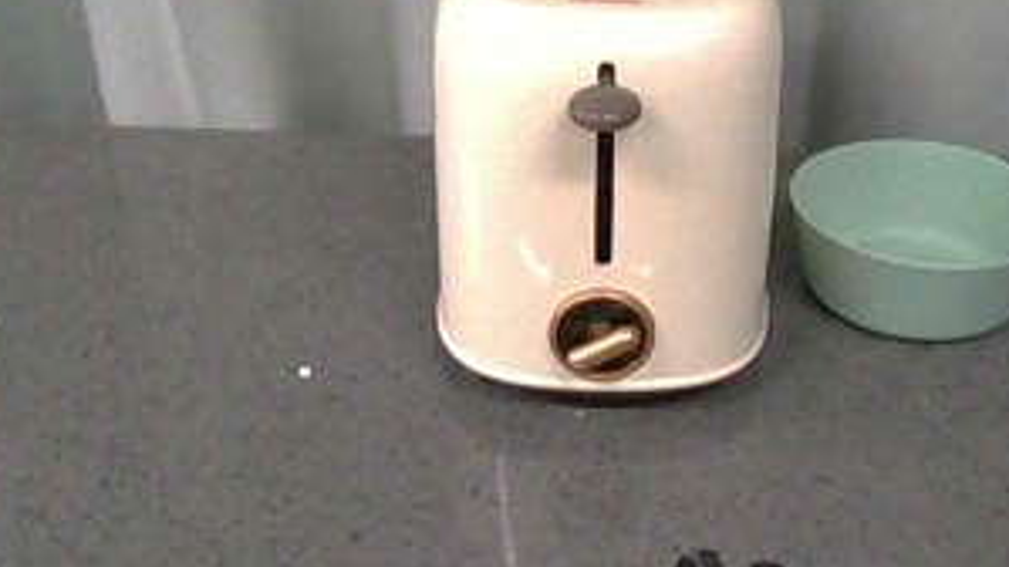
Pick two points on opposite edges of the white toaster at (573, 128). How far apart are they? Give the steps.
Actual size ~ 12.0 cm
Edges: (437, 128), (774, 128)
Size in the image = 774 - 437 = 337 px
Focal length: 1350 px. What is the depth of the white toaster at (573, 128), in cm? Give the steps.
Distance = focal length * actual size / size in the image = 1350 * 12.0 / 337 = 48.1 cm
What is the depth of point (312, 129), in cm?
78.1
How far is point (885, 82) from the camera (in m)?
0.732
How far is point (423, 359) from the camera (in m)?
0.568
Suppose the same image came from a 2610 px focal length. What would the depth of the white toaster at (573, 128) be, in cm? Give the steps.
Distance = focal length * actual size / size in the image = 2610 * 12.0 / 337 = 92.9 cm
